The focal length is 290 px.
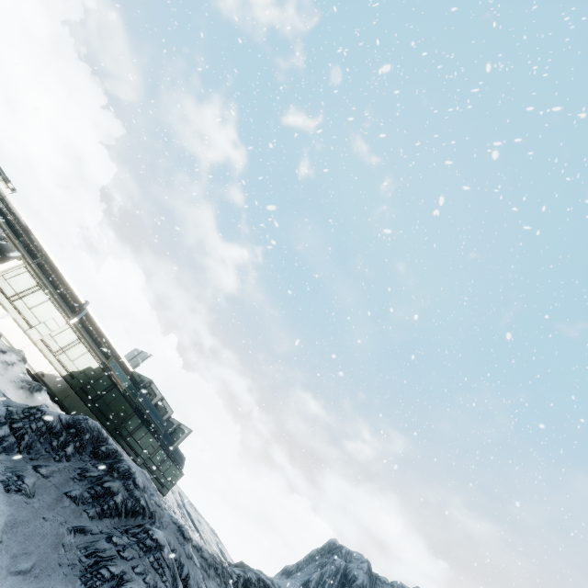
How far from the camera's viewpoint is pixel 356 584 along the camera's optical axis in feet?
89.6

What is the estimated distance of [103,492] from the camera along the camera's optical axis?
175 inches

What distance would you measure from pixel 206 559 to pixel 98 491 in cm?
330

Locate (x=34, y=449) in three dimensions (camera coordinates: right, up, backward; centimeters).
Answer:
(-371, -223, -421)

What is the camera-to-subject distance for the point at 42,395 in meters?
13.1

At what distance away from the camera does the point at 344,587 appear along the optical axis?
89.0 feet

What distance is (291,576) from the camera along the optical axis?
101 feet

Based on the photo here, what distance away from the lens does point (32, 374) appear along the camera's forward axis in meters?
15.7

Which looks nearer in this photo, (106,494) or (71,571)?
(71,571)

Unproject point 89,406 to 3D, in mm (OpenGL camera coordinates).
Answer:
(-12342, -6795, -17750)

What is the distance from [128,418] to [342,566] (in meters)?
26.3

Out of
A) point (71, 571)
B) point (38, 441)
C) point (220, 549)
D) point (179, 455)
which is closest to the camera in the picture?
point (71, 571)

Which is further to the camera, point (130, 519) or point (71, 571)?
point (130, 519)

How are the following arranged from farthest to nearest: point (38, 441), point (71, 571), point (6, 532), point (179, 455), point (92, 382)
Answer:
point (179, 455) > point (92, 382) > point (38, 441) > point (71, 571) > point (6, 532)

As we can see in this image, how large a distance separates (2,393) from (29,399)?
12.7 ft

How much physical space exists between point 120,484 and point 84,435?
1032mm

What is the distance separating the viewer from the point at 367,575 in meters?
28.9

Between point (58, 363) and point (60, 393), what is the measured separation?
68.8 inches

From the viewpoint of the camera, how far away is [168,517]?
5410 mm

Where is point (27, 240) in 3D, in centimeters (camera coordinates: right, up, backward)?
(-1461, 294, -1609)

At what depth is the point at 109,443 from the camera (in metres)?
5.46

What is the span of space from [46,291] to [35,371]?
4.31 metres

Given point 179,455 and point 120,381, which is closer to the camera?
point 120,381
